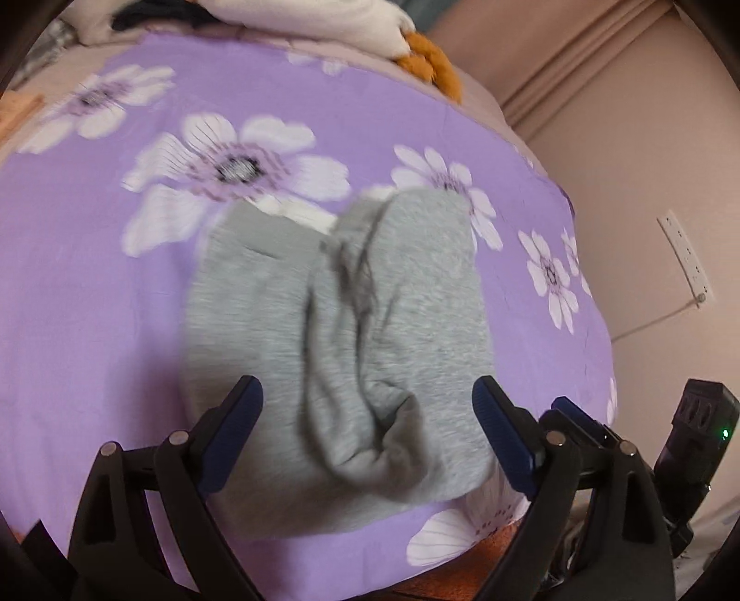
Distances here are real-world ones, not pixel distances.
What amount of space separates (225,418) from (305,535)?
11.9cm

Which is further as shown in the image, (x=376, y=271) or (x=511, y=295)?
(x=511, y=295)

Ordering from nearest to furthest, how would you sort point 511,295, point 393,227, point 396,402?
point 396,402, point 393,227, point 511,295

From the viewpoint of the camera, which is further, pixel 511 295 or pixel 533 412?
pixel 511 295

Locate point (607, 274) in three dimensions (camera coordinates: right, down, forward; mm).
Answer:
(1085, -127, 969)

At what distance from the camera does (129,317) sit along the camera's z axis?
0.136m

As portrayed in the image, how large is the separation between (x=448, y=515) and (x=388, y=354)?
0.540 ft

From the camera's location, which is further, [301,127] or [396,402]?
[301,127]

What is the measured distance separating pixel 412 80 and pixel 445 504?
2.423 feet

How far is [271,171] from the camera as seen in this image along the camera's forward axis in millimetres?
257

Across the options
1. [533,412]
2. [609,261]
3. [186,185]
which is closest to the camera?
[186,185]

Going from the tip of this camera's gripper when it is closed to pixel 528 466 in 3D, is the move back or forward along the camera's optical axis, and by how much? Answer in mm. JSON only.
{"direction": "back", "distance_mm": 69}

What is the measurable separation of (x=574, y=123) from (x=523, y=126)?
1.070ft

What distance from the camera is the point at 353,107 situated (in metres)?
0.415

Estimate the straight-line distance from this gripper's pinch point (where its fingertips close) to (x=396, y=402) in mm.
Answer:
32

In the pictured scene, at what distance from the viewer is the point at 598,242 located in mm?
1004

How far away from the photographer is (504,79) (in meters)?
0.999

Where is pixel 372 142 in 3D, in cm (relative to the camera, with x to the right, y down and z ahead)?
(0.2, -24.5, 38.7)

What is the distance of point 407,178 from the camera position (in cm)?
38.5

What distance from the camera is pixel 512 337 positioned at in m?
0.338

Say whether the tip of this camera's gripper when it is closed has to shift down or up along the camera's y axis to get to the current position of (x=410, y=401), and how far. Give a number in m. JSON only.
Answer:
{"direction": "down", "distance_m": 0.020}

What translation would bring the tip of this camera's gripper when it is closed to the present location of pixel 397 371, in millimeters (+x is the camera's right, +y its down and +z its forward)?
(15, 4, 26)

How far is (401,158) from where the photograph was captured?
405 millimetres

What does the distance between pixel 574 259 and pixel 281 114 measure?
83.4 centimetres

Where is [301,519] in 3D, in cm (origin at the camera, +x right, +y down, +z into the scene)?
(-4.1, 12.9, 12.8)

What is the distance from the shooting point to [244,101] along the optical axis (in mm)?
290

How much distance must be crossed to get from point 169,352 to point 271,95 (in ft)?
1.268
